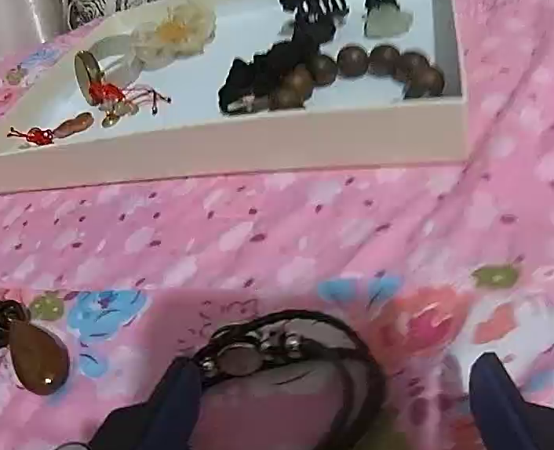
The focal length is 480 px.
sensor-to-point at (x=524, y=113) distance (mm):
208
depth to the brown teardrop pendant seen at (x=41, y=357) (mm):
179
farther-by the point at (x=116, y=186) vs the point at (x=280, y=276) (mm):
83
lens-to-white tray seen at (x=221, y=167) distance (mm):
242
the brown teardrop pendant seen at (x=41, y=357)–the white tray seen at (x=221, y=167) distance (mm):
126
